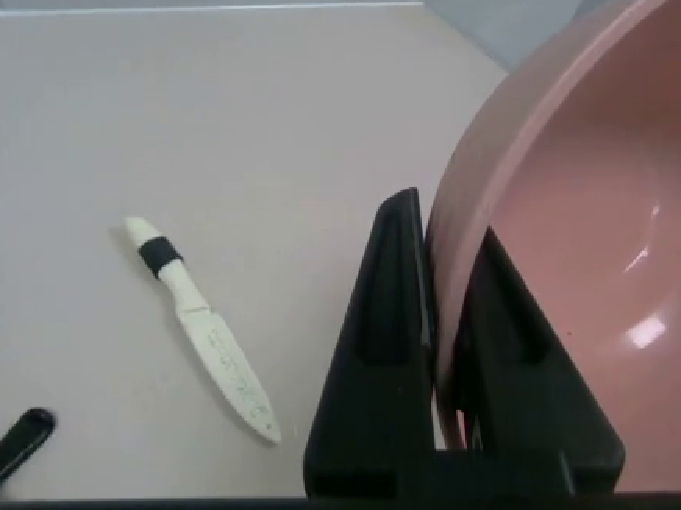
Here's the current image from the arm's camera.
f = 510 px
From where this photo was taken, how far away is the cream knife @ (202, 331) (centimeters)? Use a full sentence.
The distance from the camera to the cream knife @ (202, 331) is 32.5 cm.
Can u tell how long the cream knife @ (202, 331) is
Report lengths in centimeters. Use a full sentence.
The span of the cream knife @ (202, 331) along its longest direction is 17.6 cm.
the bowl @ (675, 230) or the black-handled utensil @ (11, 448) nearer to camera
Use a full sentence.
Between the bowl @ (675, 230) and the black-handled utensil @ (11, 448), the lens is nearest to the bowl.
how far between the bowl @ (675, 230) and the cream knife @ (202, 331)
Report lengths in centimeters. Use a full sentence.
Between the bowl @ (675, 230) and the cream knife @ (202, 331), the distance is 27.5 cm.
